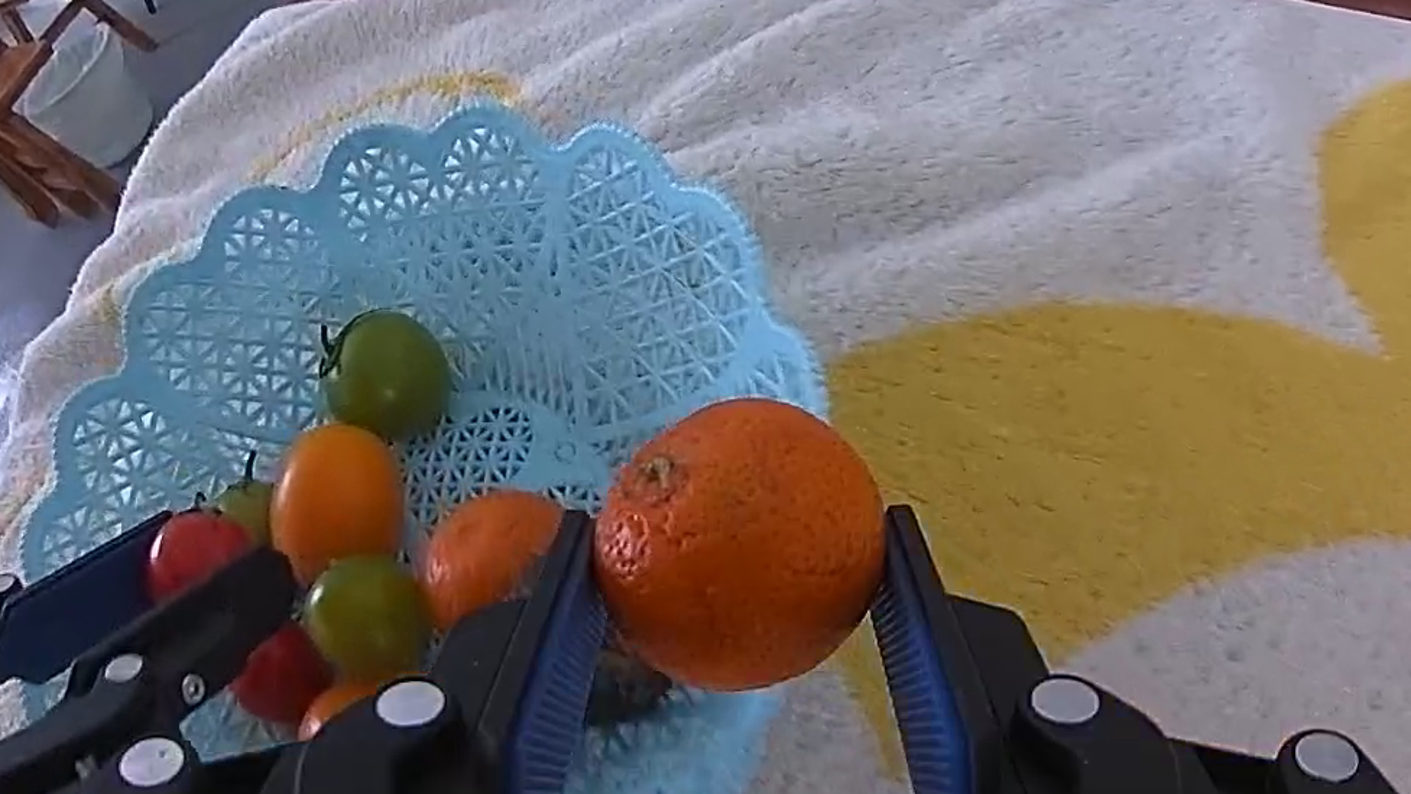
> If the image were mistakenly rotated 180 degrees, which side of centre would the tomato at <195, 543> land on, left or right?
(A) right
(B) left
A
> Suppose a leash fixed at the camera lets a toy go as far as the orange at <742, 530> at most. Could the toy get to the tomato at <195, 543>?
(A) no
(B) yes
A
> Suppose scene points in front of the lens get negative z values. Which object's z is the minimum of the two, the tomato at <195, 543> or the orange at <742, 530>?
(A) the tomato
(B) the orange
A
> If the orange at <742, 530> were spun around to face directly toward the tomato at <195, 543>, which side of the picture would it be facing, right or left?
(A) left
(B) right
A
